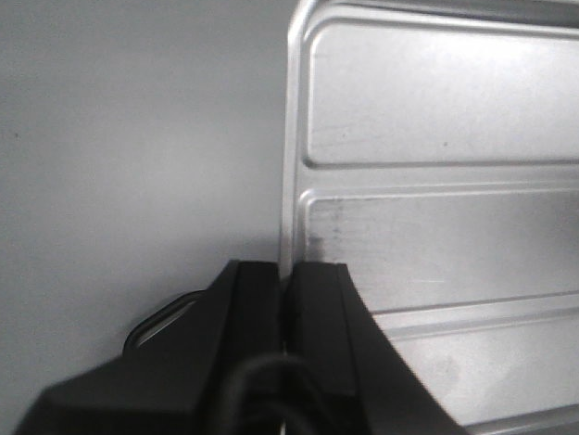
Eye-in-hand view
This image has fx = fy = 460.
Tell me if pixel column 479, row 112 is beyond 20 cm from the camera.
No
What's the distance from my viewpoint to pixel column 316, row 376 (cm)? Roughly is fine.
I'd estimate 7 cm.
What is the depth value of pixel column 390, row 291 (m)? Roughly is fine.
It's about 0.16 m away.
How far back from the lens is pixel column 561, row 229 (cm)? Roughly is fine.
17 cm from the camera.
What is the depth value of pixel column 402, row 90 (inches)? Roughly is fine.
6 in from the camera.
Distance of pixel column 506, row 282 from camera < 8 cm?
No
